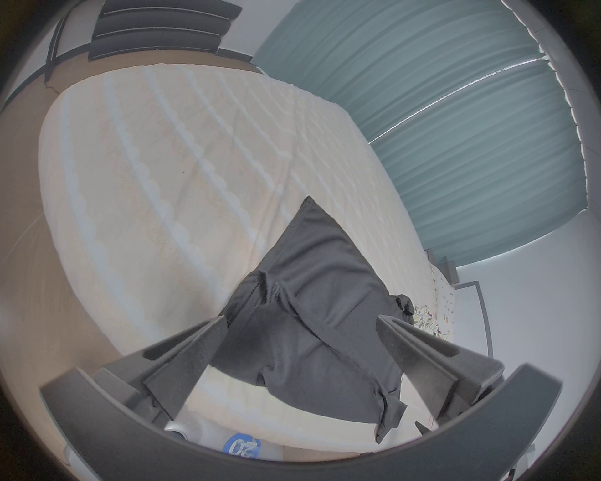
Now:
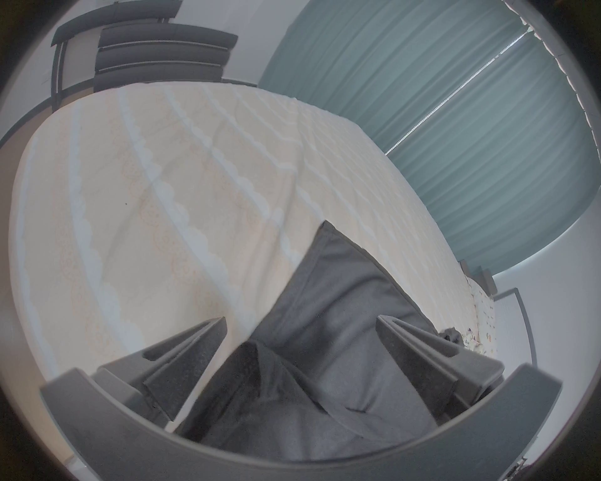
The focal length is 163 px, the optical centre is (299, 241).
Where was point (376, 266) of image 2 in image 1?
[341, 232]
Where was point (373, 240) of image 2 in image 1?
[342, 214]
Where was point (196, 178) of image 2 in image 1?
[227, 159]
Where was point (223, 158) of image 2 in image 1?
[242, 145]
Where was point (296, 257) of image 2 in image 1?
[289, 217]
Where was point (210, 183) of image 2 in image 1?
[236, 163]
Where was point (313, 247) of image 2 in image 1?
[300, 212]
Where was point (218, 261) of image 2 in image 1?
[246, 214]
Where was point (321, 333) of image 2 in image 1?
[302, 262]
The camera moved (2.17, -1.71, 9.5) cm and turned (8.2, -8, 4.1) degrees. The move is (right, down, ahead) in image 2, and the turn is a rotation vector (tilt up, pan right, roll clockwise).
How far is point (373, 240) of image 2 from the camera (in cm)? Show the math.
Match in image 1: (342, 214)
Lens distortion: small
Corrected for the turn = (342, 214) rotated by (-8.2, 8, -4.1) degrees = (365, 233)
Parallax in x = 365 − 373 = -8 px, too small to triangulate
Estimated depth ≈ 26.5 cm
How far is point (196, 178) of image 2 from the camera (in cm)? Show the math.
Match in image 1: (227, 159)
Lens distortion: too large to triangulate
Estimated depth ≈ 13.8 cm
